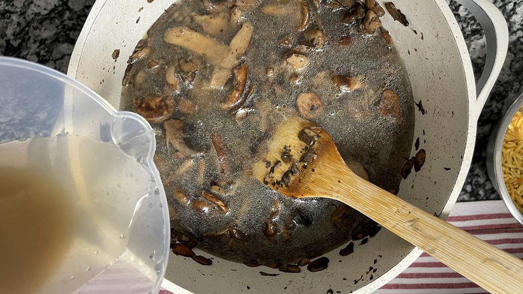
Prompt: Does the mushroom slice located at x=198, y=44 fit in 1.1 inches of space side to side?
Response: yes

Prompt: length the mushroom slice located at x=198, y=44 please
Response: 2.0 inches

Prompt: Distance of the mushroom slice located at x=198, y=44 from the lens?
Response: 15.7 inches

